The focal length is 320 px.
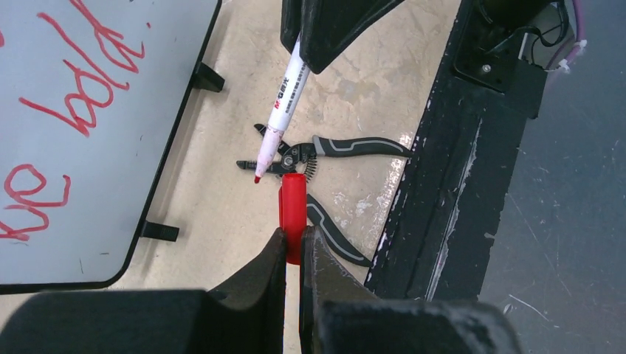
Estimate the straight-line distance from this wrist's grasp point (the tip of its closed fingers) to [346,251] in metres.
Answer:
0.16

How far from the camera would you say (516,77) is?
0.36 metres

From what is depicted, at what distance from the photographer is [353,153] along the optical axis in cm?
31.7

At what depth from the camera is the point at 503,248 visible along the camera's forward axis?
1.059 feet

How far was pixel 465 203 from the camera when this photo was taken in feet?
1.07

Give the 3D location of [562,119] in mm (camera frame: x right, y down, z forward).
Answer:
(280, -69, 359)

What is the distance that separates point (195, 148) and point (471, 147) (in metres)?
0.28

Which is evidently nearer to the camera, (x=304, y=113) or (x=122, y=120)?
(x=122, y=120)

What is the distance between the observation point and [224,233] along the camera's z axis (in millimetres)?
296

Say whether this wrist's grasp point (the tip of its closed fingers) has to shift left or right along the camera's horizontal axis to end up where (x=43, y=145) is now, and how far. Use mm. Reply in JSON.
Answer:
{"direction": "left", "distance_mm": 157}

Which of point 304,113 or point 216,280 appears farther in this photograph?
point 304,113

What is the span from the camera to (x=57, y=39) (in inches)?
7.36

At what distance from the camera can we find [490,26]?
0.36 metres

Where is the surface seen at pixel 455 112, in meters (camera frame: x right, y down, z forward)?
(0.151, -0.074, 0.347)

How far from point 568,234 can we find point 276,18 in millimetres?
390

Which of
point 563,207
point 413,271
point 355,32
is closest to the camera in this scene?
point 355,32

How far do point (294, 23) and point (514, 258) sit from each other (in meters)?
0.32

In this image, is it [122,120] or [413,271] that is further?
[413,271]

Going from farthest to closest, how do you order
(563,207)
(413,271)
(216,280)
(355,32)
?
(563,207) > (413,271) > (216,280) > (355,32)

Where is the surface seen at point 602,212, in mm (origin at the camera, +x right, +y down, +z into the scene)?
(313, 35, 344)

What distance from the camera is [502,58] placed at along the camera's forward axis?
0.35m

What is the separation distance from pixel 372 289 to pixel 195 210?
0.603 feet

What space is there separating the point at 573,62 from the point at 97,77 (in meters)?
0.49

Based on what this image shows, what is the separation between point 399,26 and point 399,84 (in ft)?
0.23

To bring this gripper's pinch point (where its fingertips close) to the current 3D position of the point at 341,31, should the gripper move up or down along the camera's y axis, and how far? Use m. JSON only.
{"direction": "up", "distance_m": 0.084}

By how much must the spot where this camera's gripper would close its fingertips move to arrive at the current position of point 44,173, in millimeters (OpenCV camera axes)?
(-159, -28, 43)

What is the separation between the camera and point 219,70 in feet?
1.06
